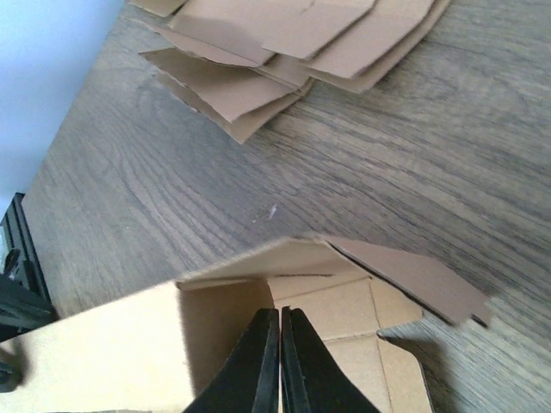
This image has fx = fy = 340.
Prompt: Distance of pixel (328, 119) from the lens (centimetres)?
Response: 23.0 centimetres

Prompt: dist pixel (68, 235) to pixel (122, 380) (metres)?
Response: 0.411 metres

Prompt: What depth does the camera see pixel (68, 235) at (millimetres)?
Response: 434 millimetres

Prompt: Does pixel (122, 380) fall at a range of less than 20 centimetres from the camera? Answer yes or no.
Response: Yes

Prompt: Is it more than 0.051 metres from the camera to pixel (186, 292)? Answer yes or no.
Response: Yes

